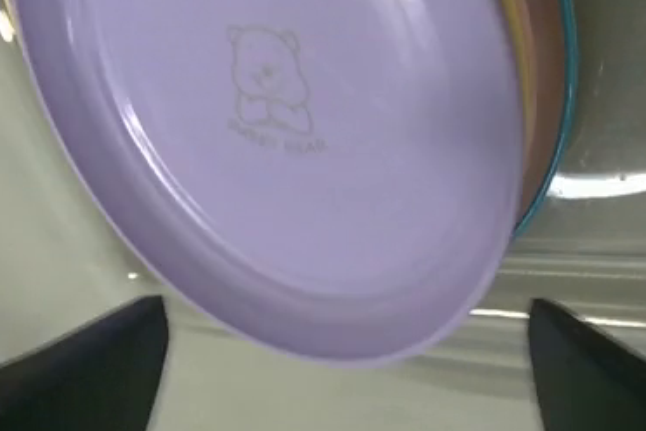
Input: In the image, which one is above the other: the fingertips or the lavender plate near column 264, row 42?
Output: the lavender plate near column 264, row 42
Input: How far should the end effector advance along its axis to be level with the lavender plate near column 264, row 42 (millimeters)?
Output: 98 mm
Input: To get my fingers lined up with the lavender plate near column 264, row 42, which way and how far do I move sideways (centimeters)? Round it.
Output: left: 3 cm
